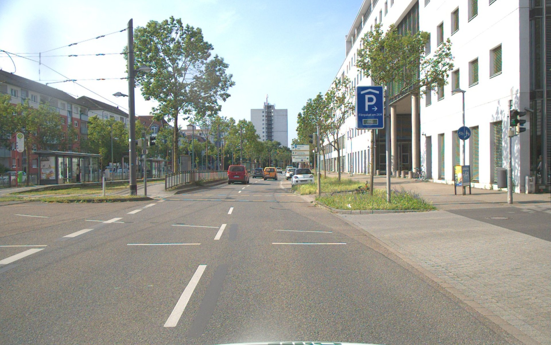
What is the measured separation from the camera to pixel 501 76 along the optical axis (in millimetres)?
22049

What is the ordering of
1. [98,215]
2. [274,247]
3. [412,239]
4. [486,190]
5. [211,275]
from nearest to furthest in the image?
[211,275] → [274,247] → [412,239] → [98,215] → [486,190]

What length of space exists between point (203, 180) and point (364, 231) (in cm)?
2705

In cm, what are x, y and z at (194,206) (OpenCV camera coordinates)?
(-357, 147, 1930)

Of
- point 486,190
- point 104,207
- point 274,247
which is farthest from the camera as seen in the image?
point 486,190

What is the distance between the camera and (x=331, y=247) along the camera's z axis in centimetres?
927

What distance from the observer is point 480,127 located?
80.1ft

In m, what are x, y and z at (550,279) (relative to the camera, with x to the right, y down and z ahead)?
(3.74, 1.45, 6.41)

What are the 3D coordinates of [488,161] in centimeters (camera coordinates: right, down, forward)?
(1060, -40, 2354)

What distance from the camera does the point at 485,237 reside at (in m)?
9.99

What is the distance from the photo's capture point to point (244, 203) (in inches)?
839

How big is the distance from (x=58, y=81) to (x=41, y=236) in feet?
48.7

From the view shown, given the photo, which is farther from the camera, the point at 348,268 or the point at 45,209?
the point at 45,209

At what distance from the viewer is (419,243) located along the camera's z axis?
9.71m

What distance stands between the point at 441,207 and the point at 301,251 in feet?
29.1

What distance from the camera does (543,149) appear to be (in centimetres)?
2042

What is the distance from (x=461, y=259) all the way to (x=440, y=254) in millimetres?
469

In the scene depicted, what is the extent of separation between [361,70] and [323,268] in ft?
48.5

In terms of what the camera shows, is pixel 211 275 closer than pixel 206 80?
Yes

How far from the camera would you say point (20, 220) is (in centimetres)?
1369

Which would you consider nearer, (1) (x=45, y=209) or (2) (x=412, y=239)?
(2) (x=412, y=239)

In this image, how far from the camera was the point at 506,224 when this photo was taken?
11564mm

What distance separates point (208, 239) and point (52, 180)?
3114cm
